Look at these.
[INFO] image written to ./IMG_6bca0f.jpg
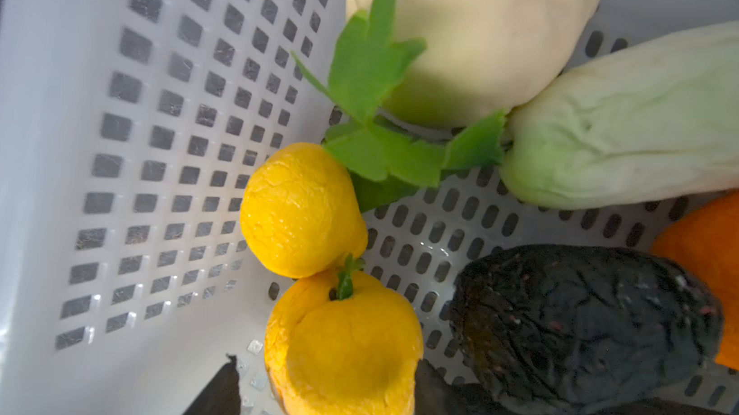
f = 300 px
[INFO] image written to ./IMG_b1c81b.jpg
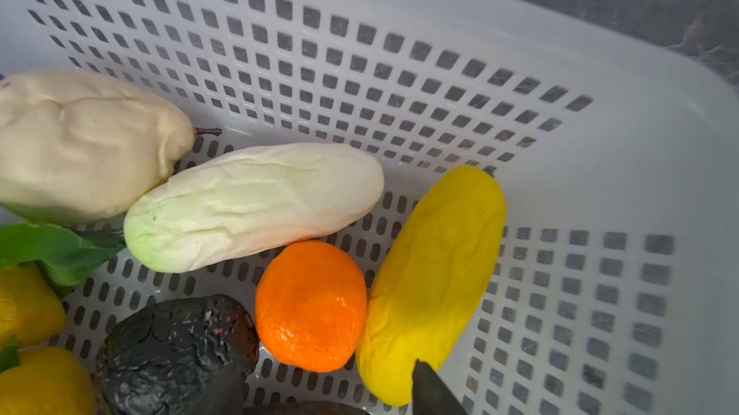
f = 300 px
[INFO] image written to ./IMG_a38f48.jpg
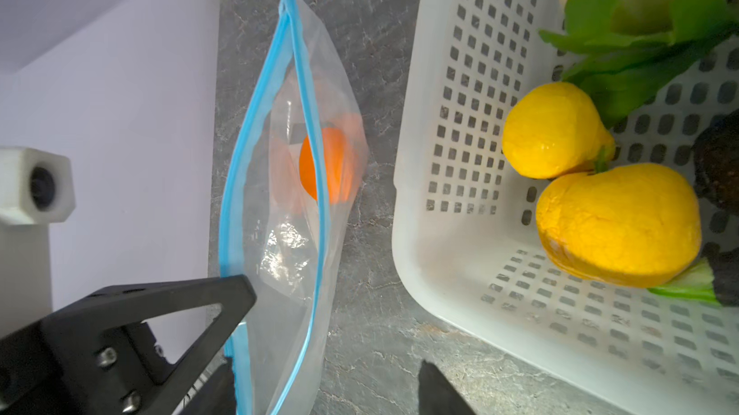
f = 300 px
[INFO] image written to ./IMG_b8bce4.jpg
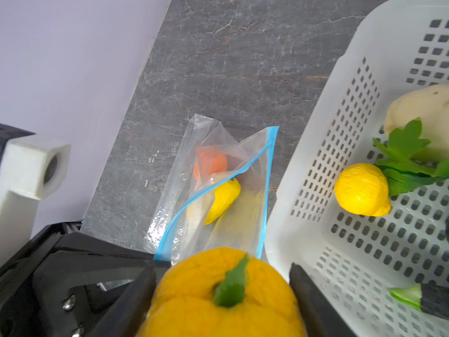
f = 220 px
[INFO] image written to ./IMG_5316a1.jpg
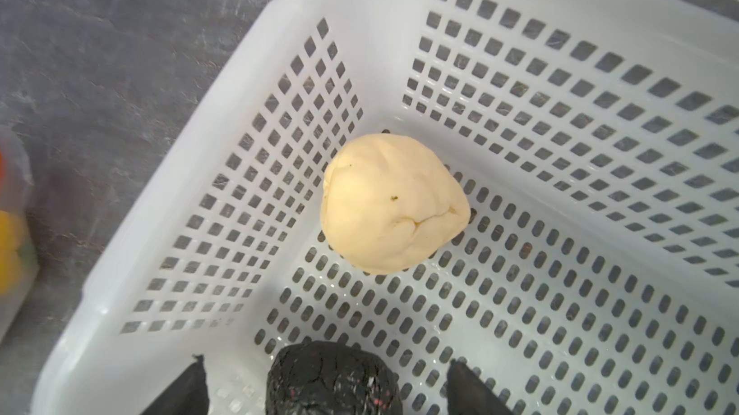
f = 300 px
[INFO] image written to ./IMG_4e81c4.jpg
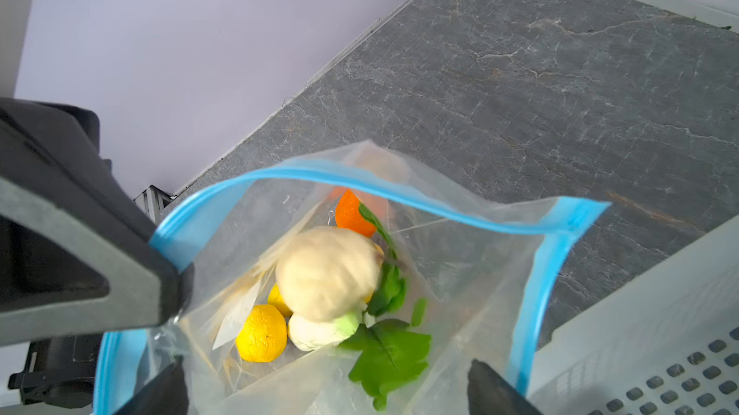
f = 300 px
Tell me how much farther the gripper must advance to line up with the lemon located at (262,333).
15.7 cm
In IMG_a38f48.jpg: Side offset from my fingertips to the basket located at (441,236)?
right by 7.3 cm
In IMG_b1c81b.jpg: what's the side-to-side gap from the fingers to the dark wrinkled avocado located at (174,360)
left by 6.3 cm
